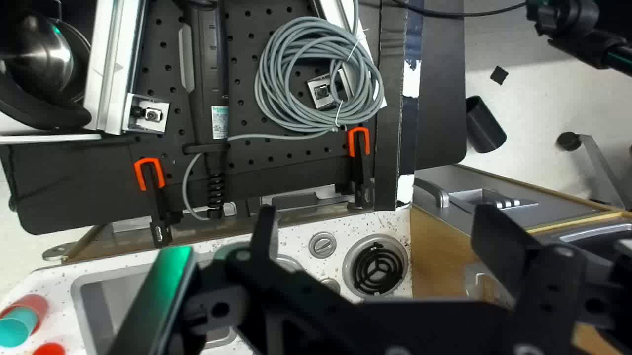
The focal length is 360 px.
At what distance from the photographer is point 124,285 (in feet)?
2.214

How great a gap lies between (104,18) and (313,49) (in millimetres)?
225

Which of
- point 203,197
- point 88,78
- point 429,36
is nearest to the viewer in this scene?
point 88,78

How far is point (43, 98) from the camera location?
0.352 meters

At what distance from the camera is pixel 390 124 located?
49.5 cm

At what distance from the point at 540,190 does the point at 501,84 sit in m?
0.765

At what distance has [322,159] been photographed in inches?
19.58

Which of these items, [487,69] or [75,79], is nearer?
[75,79]

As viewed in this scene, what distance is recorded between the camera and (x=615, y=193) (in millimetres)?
1435

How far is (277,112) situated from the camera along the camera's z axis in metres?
0.455

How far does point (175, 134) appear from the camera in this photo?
0.444m

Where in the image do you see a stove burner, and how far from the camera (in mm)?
(378, 270), 690 mm

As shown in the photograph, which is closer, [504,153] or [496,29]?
[496,29]

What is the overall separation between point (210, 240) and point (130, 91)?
0.300 metres

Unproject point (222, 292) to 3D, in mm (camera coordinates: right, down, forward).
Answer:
(-25, 32, 99)

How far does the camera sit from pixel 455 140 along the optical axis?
0.557 metres

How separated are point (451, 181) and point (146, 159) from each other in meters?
0.618

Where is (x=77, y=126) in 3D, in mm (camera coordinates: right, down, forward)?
(-233, -50, 355)
